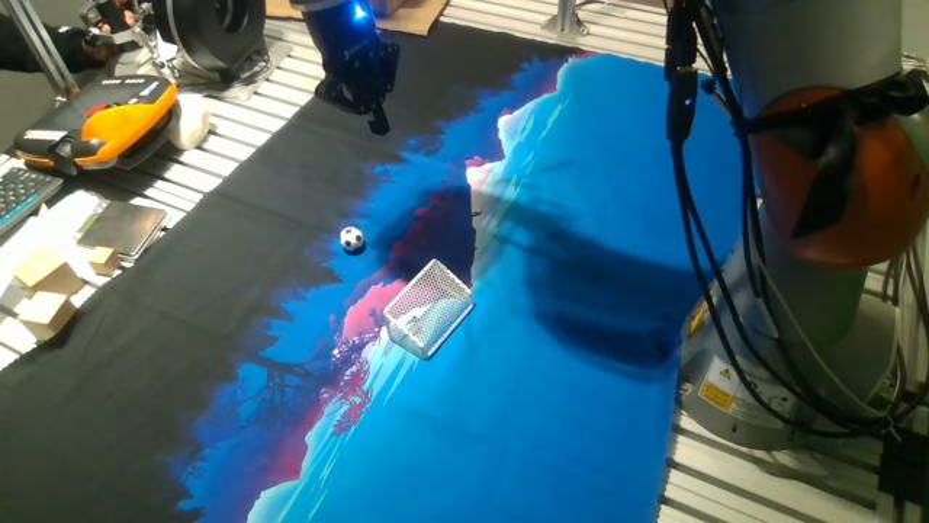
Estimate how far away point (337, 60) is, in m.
0.741
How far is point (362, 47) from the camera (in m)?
0.762
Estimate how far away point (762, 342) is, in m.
0.659
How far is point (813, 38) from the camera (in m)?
0.448
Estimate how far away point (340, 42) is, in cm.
72.2
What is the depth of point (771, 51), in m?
0.468
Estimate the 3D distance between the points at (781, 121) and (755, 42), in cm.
5.9
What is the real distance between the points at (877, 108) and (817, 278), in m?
0.132
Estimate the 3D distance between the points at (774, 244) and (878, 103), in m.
0.126
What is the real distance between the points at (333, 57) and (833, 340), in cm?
59.0
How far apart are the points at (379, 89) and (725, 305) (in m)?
0.461
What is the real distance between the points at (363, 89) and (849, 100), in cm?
50.5
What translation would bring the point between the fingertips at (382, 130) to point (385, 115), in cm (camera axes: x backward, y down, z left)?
1.8, -1.4, -0.6
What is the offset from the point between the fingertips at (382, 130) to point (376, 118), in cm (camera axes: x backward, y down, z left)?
2.7, -0.9, 0.4
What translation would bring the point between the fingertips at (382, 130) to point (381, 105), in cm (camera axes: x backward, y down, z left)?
2.8, -2.5, -0.2
